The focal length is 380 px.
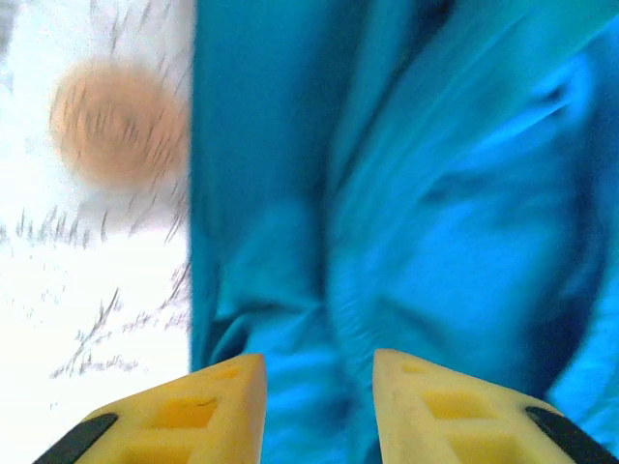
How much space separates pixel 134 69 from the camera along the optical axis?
0.406 ft

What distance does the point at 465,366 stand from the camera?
16.8 centimetres

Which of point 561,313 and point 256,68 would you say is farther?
point 561,313

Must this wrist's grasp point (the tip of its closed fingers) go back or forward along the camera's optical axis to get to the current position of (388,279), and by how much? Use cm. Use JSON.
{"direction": "forward", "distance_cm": 5.5}

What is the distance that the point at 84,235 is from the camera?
129 millimetres

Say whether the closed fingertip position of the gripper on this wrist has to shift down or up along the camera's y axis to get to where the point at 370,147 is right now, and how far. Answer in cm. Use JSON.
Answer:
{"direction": "up", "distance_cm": 6.2}

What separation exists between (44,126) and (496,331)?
0.638 ft

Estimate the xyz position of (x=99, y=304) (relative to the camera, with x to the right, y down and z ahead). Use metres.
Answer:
(-0.077, 0.026, 0.135)

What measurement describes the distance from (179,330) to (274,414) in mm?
52

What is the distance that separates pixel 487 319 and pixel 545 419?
11.8cm

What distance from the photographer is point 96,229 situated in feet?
0.426

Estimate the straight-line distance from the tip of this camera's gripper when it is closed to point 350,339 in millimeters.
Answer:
48

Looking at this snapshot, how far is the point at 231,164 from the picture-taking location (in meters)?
0.135

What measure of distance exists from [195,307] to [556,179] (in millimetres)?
161

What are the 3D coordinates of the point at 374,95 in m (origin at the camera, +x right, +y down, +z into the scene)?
(0.020, -0.045, 0.124)

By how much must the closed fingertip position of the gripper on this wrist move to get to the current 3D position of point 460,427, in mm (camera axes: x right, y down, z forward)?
(21, -4, -35)

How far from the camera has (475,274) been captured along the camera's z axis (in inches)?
6.41

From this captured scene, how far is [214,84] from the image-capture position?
0.128 metres

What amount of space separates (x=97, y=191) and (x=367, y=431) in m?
0.138

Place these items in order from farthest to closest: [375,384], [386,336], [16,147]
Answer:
1. [386,336]
2. [16,147]
3. [375,384]

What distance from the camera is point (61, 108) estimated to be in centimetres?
12.0

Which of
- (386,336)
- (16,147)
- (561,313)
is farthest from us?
(561,313)

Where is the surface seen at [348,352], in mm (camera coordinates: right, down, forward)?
(13, 45, 141)

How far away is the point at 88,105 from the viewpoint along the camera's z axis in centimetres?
12.2

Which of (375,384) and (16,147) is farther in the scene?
(16,147)

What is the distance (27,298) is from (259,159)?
93 mm

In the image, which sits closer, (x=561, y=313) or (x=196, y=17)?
(x=196, y=17)
